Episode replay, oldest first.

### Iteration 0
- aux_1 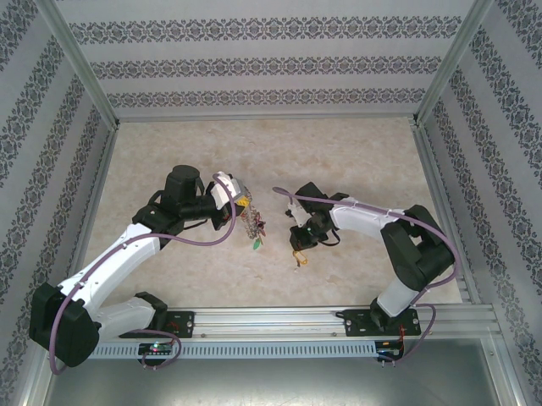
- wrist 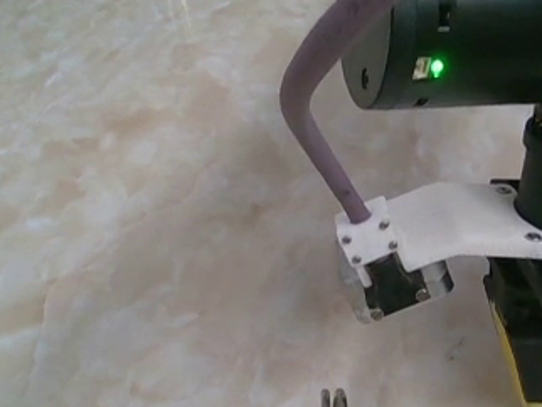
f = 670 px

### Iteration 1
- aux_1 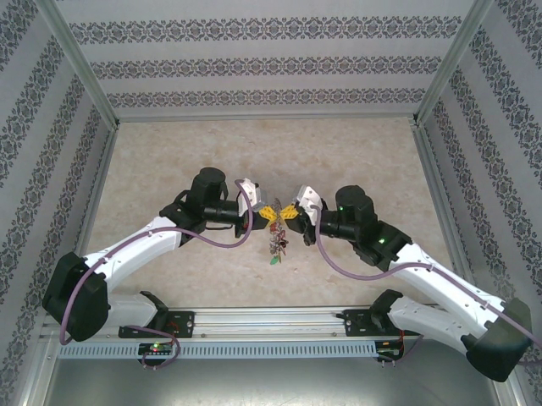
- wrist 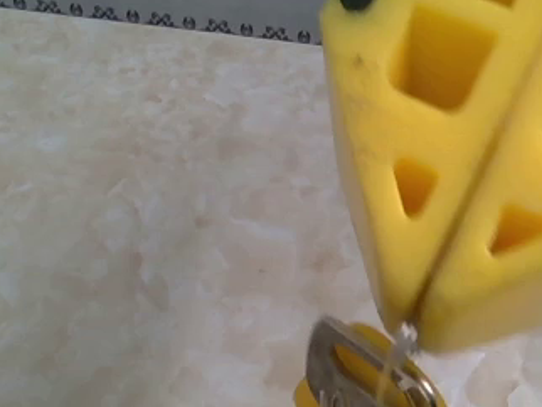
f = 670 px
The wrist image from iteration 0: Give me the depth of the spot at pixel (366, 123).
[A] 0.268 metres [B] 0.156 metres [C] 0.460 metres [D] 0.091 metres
C

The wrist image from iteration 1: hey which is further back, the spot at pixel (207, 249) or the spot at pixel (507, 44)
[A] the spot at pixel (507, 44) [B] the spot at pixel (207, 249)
B

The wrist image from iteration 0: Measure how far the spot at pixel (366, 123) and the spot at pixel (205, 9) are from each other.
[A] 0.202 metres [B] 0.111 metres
A

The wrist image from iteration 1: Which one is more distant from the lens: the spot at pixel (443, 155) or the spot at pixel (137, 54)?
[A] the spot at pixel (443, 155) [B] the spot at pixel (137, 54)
B

